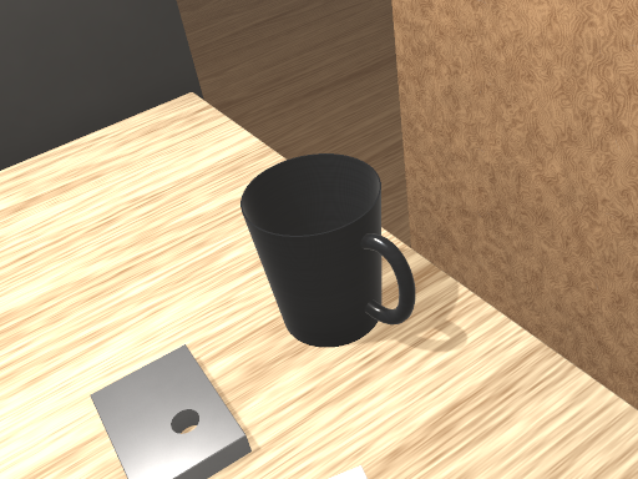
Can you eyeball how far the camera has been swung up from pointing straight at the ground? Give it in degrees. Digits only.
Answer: 52
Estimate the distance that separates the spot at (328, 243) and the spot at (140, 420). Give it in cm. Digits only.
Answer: 15.8
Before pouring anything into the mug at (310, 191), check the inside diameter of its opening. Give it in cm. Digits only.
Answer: 8.6
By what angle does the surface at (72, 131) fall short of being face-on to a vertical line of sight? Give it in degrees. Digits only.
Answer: 89
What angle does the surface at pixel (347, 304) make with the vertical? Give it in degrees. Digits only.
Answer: 5
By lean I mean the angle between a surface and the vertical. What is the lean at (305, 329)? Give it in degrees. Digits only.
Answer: 5
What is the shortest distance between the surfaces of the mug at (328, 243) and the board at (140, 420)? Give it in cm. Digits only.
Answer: 6.5
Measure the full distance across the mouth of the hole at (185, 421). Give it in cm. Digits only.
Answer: 1.8
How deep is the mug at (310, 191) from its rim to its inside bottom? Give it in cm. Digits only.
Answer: 10.0
